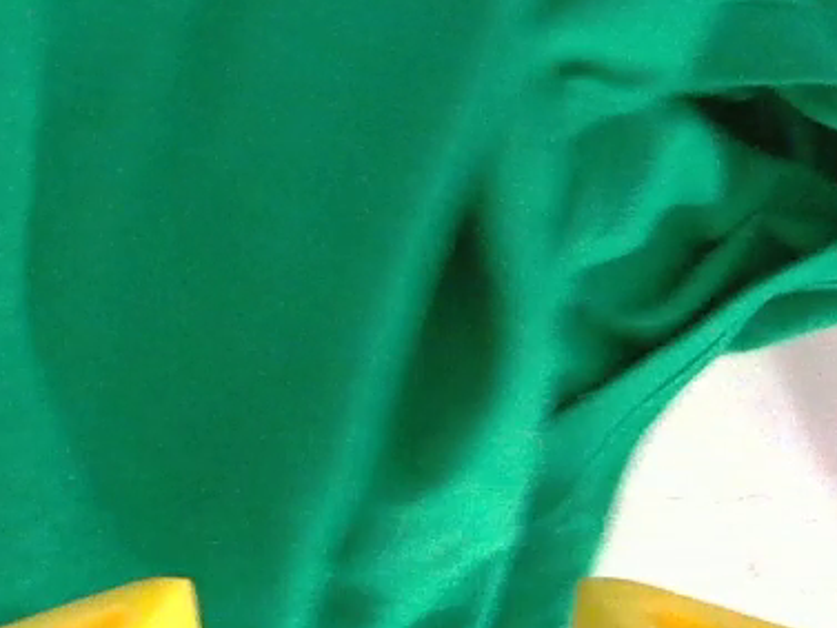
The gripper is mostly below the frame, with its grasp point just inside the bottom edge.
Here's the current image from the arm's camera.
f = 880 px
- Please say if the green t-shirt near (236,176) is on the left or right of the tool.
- left
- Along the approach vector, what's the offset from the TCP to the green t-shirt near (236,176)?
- 8.3 centimeters
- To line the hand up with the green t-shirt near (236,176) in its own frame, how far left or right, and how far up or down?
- 2.6 centimeters left / 2.3 centimeters up
